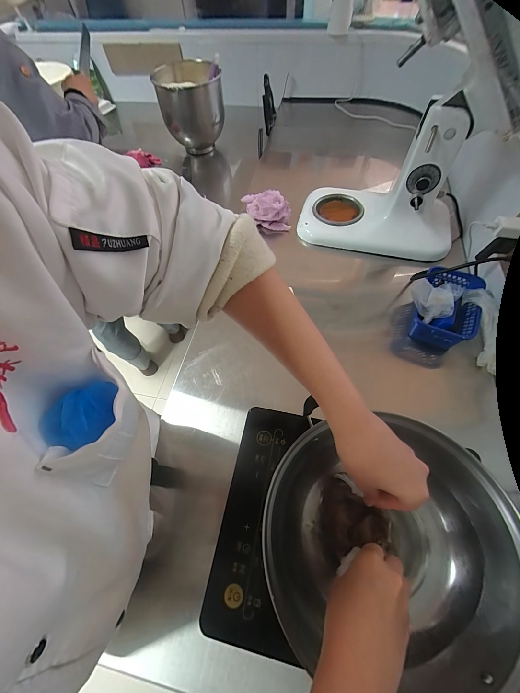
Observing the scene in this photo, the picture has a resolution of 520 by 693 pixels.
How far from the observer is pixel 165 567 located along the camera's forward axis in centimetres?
45.8

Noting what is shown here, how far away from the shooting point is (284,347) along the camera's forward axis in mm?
243

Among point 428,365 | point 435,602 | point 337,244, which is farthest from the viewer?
point 337,244

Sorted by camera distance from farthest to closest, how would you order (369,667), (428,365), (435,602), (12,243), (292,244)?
(292,244) > (428,365) > (435,602) > (369,667) > (12,243)

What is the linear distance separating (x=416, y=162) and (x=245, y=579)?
0.766 meters

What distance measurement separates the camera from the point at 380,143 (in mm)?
957

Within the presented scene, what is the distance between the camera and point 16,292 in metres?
0.135

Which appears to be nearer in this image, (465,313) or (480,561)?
(480,561)

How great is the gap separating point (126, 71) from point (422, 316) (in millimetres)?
1448

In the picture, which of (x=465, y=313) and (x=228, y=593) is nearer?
(x=228, y=593)

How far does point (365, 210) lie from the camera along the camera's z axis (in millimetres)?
699

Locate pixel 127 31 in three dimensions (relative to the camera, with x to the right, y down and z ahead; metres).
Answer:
(-0.428, -1.015, 0.865)

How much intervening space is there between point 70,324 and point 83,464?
9.5 cm

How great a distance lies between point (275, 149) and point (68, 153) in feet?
4.069

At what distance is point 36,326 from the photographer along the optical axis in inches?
5.81

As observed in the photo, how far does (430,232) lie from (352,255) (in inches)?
6.70

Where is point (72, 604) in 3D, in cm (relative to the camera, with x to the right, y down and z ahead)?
(-15.1, 20.8, 21.4)

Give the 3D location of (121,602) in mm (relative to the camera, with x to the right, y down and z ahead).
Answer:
(-138, 255, 264)

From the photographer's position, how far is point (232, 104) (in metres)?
1.074

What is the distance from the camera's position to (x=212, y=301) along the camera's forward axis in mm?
239

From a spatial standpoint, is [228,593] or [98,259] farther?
[228,593]

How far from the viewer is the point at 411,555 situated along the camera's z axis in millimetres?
336

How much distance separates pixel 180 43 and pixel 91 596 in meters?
1.452
